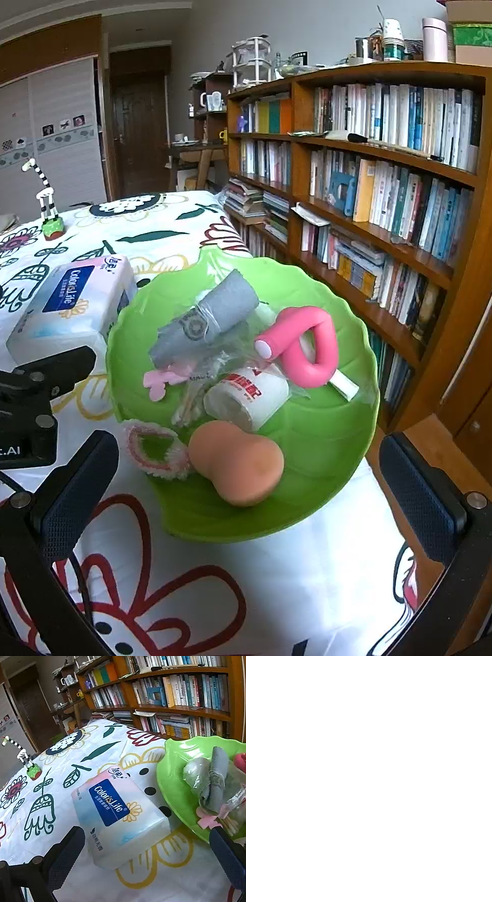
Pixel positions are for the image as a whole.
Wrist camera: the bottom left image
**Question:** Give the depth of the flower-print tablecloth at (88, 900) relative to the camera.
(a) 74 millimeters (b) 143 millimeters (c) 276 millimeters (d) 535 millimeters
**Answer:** (b)

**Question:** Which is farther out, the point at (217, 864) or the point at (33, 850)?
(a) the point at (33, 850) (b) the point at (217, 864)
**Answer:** (a)

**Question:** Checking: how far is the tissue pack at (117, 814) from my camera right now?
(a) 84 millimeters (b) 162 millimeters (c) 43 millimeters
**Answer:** (b)

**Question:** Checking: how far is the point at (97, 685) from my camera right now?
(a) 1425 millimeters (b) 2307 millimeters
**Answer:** (a)

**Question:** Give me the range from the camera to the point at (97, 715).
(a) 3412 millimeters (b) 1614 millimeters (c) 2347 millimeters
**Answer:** (b)

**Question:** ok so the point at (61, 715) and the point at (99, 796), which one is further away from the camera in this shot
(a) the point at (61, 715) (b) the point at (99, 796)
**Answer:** (a)

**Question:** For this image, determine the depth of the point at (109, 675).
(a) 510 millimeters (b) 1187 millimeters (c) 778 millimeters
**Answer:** (b)

